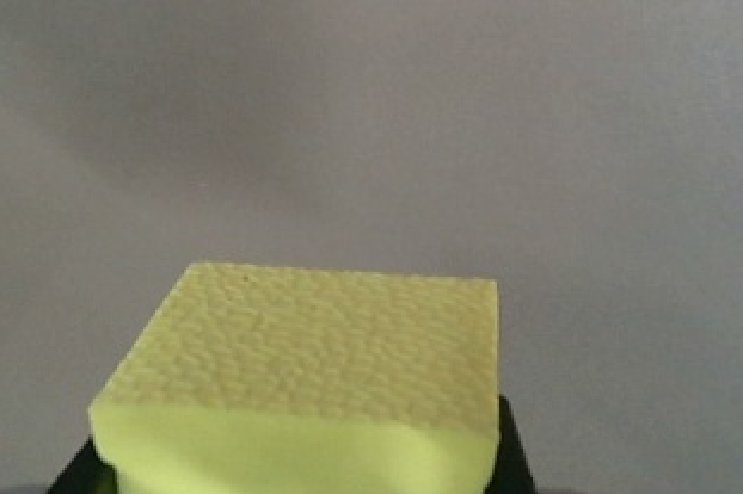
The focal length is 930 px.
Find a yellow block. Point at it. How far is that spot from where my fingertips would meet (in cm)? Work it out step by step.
Where the fingertips would meet: at (310, 474), depth ≈ 16.4 cm
Yellow block: at (295, 425), depth ≈ 12.5 cm
Forward = object depth - fingertip depth = 12.5 - 16.4 = -3.9 cm
Right of the fingertips ≈ 0.0 cm
Down from the fingertips ≈ -2.1 cm
Total distance = sqrt(forward^2 + right^2 + down^2) = sqrt((-3.9)^2 + 0.0^2 + (-2.1)^2) = 4.4 cm
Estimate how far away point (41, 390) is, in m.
0.342
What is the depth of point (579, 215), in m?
0.299
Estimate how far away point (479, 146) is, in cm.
29.6
